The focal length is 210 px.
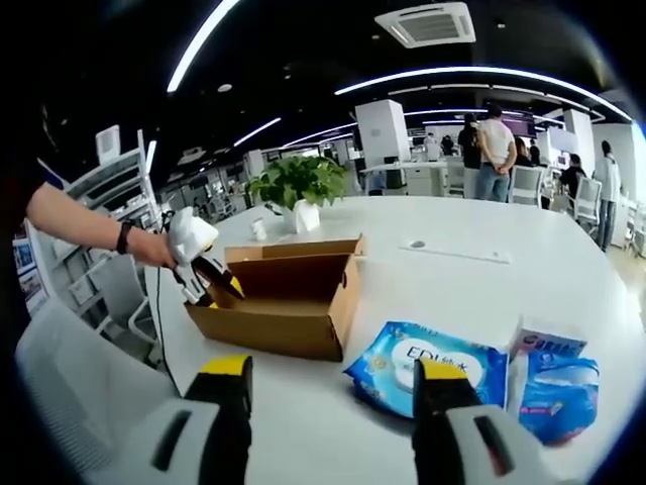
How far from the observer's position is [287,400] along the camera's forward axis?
0.22 metres

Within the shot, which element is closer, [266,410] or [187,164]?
[266,410]

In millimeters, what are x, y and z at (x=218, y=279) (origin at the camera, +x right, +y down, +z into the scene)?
(-215, 36, 362)

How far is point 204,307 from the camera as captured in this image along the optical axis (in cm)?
29.6

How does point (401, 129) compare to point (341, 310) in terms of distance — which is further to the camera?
point (401, 129)

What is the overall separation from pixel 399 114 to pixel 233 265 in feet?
19.88

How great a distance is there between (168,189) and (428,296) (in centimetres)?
632.9

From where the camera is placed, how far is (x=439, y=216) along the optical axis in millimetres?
694

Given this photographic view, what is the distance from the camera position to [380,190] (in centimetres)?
396.1

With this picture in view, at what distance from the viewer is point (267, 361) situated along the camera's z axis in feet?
0.95

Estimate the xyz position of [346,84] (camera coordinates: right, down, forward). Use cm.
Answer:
(29.4, -359.4, 324.7)

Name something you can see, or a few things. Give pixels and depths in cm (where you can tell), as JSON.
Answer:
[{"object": "box", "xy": [283, 298], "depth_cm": 43.4}, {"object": "table", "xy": [485, 282], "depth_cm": 33.4}, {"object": "potted plant", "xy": [299, 187], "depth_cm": 69.3}, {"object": "small carton", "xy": [545, 340]}, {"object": "blue soft wipes pack", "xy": [395, 349], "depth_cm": 22.7}]

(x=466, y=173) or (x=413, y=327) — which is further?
(x=466, y=173)

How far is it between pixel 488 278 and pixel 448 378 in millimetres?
370

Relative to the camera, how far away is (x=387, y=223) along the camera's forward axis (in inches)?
28.47

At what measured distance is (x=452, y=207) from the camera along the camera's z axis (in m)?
0.77

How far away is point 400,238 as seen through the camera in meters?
0.59

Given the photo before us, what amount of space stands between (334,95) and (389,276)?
5014 mm
